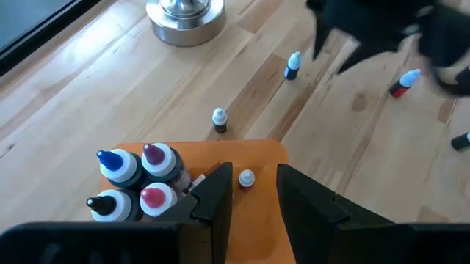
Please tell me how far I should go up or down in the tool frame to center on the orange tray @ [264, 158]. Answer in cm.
8.2 centimetres down

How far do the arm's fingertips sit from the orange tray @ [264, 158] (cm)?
20.7 centimetres

